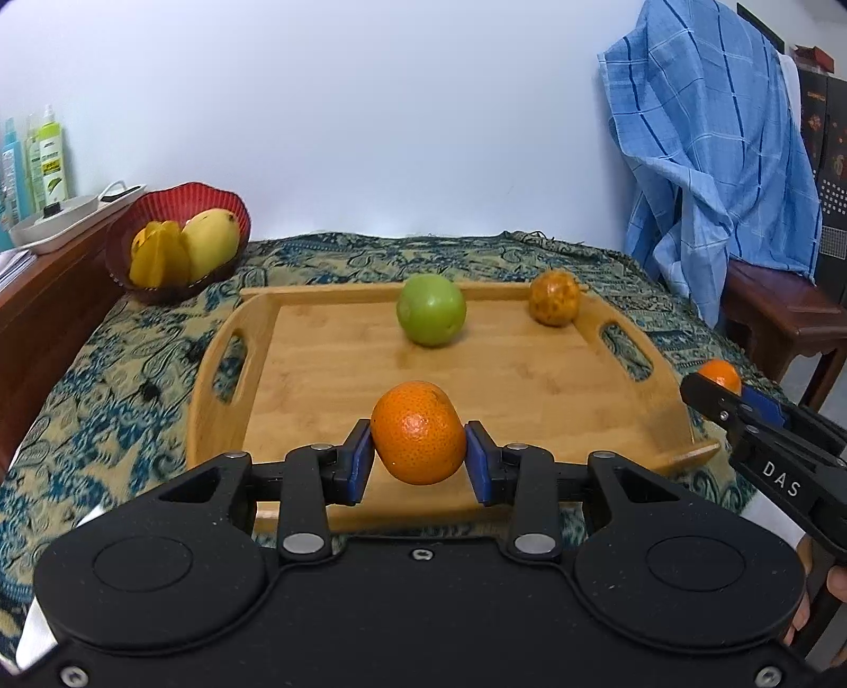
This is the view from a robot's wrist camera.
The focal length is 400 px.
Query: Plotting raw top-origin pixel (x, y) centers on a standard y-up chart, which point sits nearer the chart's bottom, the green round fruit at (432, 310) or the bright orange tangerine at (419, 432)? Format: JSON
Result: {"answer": "the green round fruit"}
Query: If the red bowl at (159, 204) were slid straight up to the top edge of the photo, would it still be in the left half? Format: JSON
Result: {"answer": "yes"}
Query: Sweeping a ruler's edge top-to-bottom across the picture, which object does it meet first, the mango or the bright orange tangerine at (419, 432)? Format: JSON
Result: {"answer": "the mango"}
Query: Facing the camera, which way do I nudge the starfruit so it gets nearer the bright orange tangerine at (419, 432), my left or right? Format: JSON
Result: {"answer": "left"}
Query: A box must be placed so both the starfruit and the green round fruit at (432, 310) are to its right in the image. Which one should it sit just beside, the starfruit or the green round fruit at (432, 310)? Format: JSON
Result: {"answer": "the starfruit"}
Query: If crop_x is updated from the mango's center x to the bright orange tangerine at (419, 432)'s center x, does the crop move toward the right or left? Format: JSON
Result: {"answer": "right"}
